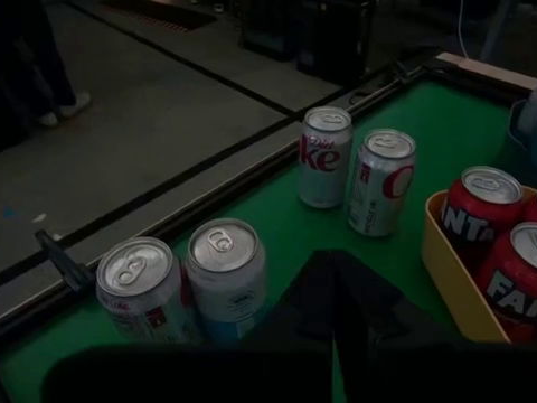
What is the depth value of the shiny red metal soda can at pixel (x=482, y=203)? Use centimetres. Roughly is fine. 33 centimetres
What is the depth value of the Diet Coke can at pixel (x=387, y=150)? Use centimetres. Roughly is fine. 38 centimetres
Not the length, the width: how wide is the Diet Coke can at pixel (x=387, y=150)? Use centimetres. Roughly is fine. 6 centimetres
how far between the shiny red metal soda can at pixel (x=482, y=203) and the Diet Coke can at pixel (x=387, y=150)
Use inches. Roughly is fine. 4 inches
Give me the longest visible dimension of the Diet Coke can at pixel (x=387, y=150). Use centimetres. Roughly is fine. 13 centimetres
